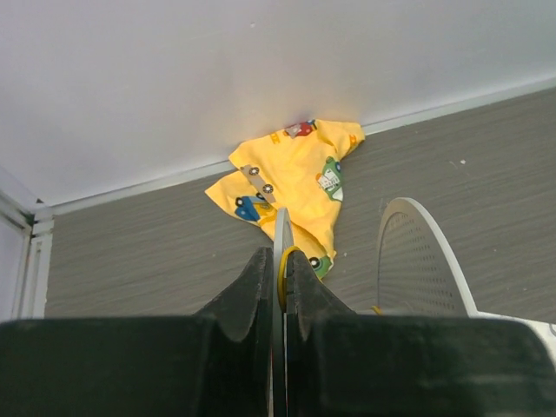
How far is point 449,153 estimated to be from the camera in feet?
2.080

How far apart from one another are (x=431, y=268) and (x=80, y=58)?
1.675 ft

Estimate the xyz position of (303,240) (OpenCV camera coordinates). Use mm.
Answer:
(39, 47, 561)

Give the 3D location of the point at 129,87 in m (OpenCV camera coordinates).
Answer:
(-0.212, -0.172, 0.535)

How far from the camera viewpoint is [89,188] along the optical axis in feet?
2.246

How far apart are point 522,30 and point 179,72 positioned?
0.551 meters

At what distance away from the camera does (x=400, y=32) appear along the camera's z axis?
556mm

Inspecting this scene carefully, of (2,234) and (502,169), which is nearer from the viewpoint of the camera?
(502,169)

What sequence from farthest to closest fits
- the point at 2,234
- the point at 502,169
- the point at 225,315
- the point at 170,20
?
the point at 2,234
the point at 502,169
the point at 170,20
the point at 225,315

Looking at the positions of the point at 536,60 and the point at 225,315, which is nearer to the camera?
the point at 225,315

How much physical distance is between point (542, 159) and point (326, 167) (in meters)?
0.358

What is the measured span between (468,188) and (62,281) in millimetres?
664

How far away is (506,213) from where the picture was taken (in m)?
0.564

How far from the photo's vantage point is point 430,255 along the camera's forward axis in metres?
0.155

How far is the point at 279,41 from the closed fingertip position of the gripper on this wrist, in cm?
45.5

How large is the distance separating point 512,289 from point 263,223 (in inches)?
14.32

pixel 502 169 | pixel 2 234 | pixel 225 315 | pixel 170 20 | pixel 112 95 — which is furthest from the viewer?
pixel 2 234

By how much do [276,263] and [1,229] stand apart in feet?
2.320

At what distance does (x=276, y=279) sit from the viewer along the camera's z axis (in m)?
0.108

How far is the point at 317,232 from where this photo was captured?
541mm

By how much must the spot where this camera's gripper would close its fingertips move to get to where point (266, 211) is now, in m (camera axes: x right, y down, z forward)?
(-0.018, -0.014, 0.447)

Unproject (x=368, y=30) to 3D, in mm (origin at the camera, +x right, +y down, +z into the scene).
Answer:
(132, -259, 543)

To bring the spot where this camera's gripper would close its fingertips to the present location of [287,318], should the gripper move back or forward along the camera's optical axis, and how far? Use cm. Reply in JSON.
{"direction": "back", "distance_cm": 6.9}

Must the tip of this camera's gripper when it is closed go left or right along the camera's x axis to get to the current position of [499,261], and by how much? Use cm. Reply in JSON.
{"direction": "right", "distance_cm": 31.6}

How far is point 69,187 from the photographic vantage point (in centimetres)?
67.1

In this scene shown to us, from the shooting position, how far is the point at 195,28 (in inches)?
19.17

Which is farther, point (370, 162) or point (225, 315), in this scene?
point (370, 162)
